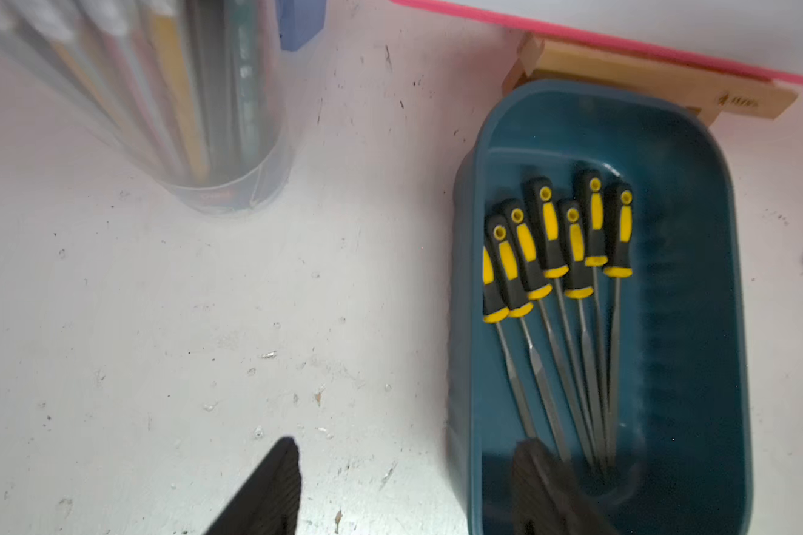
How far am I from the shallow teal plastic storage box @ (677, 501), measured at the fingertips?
I estimate 0.234 m.
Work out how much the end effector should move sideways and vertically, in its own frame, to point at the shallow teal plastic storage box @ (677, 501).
The gripper should go 0.159 m to the right and 0.151 m down.
